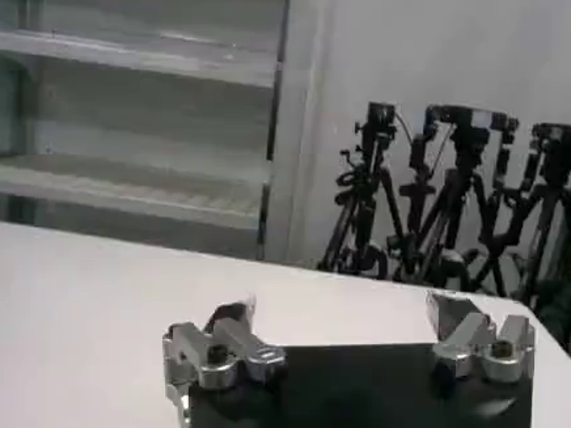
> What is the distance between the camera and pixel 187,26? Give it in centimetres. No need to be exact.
146 cm from the camera.
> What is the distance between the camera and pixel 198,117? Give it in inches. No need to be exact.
The camera is 58 in from pixel 198,117.
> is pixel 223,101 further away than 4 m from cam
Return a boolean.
false
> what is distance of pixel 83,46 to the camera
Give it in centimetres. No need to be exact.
I'd estimate 110 cm.
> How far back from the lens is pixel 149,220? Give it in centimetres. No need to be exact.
Roughly 157 cm from the viewpoint.
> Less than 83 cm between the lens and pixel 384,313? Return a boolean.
true
